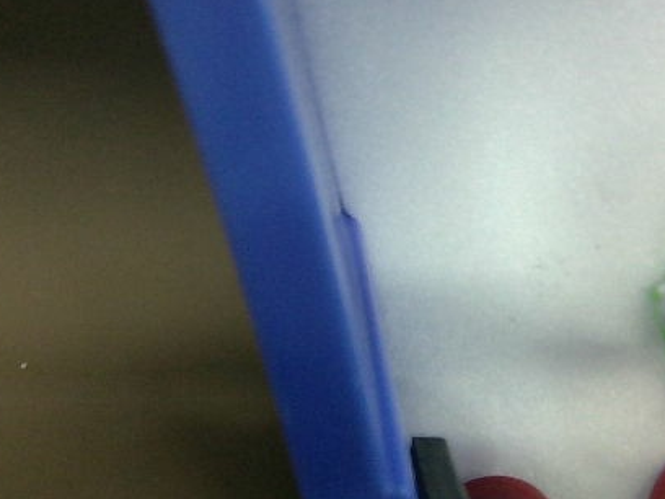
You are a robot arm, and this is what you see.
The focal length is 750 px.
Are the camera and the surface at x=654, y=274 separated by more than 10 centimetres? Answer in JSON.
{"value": true}
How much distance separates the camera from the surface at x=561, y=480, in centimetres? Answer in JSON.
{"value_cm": 21.0}
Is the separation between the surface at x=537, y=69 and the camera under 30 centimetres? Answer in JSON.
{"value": true}
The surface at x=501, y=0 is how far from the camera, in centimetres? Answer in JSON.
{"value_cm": 17.8}
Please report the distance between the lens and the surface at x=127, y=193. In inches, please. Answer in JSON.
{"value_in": 7.1}
